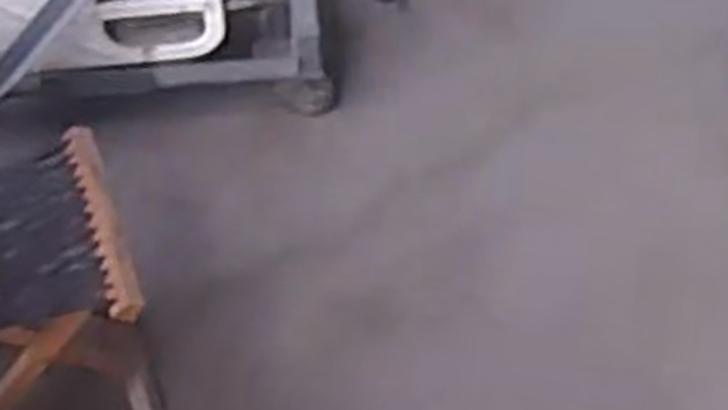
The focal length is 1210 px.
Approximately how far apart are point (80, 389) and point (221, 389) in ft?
0.66

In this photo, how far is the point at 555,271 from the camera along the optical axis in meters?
1.78

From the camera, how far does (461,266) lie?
6.109 feet

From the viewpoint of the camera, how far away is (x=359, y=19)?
225.4cm

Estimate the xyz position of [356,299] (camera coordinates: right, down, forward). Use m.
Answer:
(-0.012, 0.144, 1.857)

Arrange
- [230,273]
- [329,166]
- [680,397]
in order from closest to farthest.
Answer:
[680,397] → [230,273] → [329,166]

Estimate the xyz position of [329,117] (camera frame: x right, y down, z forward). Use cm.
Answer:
(-6.1, -15.8, 216.8)

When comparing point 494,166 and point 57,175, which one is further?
point 494,166

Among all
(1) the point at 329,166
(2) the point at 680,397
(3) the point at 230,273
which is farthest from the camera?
(1) the point at 329,166

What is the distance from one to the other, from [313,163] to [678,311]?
0.67m

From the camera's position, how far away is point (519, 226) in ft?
6.14

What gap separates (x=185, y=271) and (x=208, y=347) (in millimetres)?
144

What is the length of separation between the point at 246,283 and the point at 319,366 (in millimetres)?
188

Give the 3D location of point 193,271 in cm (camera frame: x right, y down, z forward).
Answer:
(-26.5, 10.3, 188.4)

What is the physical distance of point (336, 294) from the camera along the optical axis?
187.1 centimetres

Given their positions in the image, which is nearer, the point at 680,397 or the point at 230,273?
the point at 680,397

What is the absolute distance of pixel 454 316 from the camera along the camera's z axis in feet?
5.94

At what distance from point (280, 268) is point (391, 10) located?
63.5cm

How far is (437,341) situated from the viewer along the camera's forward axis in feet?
5.88

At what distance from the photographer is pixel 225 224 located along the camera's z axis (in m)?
1.97

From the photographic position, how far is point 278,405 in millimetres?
1752

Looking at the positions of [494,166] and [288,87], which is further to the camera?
[288,87]

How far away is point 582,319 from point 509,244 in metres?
0.18
